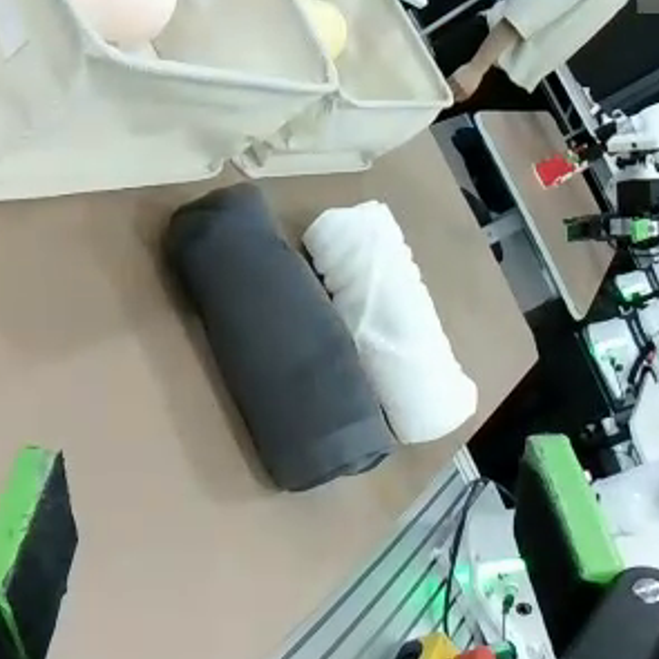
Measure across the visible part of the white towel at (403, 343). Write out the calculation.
Real size ≈ 20.9 cm
Opposite edges: (338, 209), (448, 434)
Size in pixels = √((448 − 338)² + (434 − 209)²) = 250 px
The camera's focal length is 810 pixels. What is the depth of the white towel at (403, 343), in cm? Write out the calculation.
Depth = focal length × real size / size in pixels = 810 × 20.9 / 250 = 67.7 cm
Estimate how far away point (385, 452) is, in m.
0.514
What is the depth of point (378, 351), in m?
0.664
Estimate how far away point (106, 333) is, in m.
0.474
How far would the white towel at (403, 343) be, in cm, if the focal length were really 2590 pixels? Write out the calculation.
Depth = focal length × real size / size in pixels = 2590 × 20.9 / 250 = 216.5 cm
